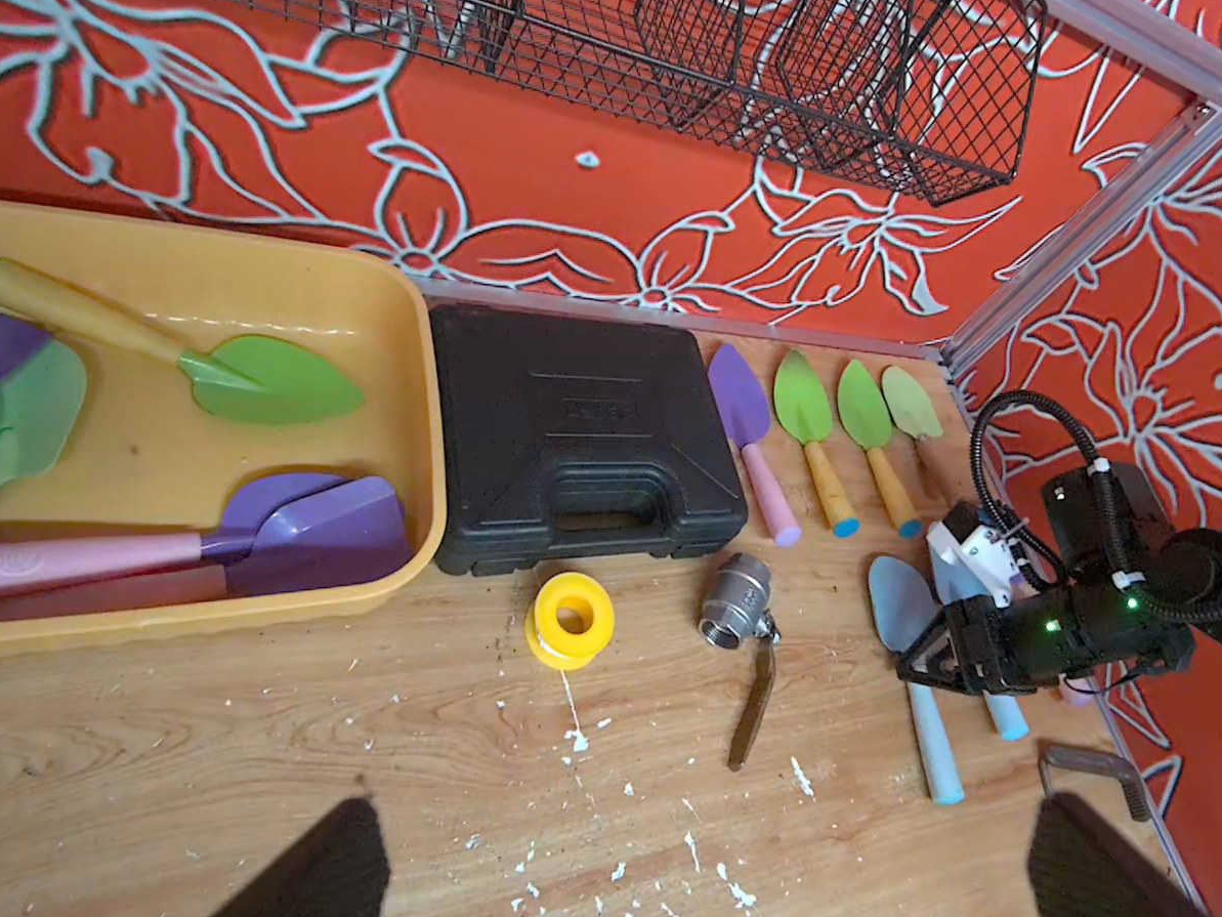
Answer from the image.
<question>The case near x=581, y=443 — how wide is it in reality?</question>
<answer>8.6 inches.</answer>
